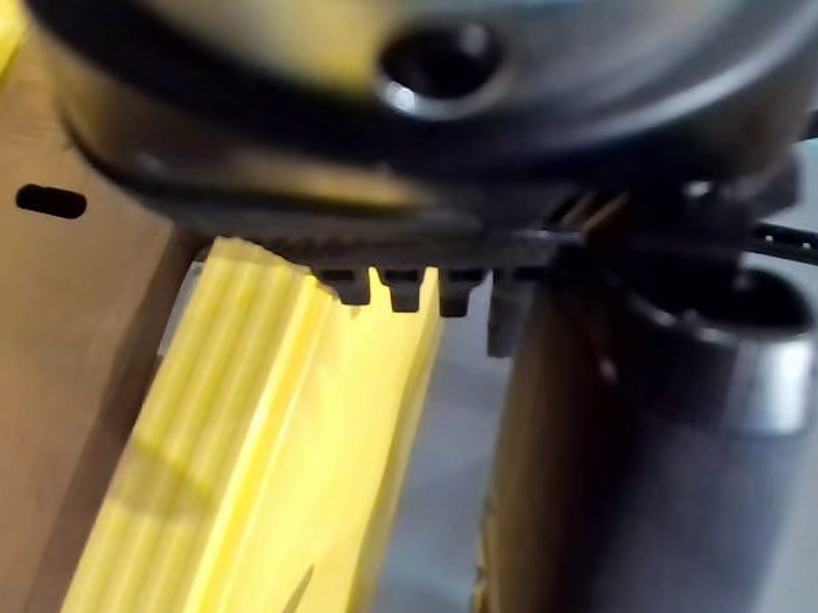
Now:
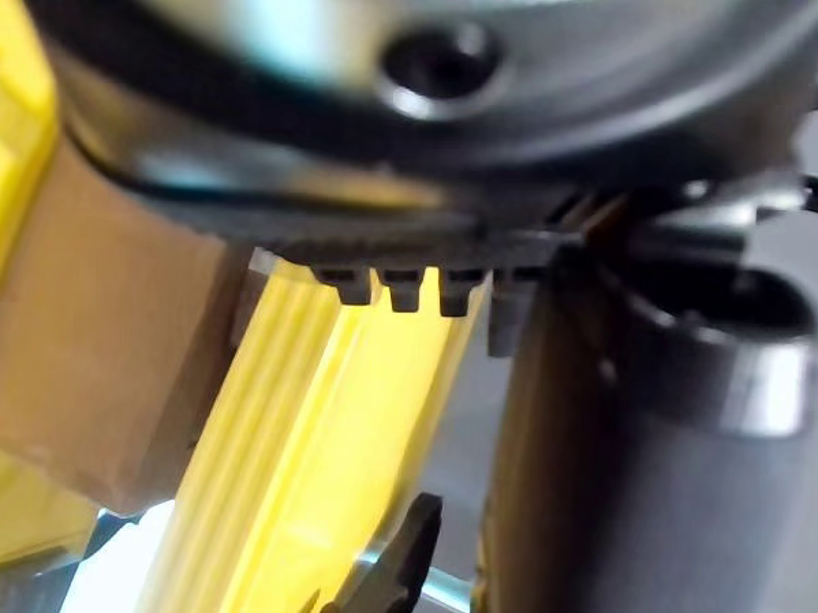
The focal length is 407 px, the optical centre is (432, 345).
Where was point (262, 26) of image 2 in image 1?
moved
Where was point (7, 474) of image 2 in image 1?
out of view
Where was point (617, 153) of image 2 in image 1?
on the gripper
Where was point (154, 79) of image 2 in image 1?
on the gripper
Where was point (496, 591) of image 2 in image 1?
on the gripper
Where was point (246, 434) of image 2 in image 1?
out of view
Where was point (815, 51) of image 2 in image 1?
on the gripper
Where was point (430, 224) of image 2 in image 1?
on the gripper
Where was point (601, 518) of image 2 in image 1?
on the gripper
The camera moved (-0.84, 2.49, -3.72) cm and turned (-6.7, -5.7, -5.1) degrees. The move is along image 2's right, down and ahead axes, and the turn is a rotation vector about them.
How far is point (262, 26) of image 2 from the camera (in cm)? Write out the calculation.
In image 1: it moved, so can't triangulate
Depth by eye ≈ 3.9 cm
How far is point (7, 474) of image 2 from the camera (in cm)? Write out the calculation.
In image 1: out of view, so can't triangulate
Depth by eye ≈ 58.5 cm
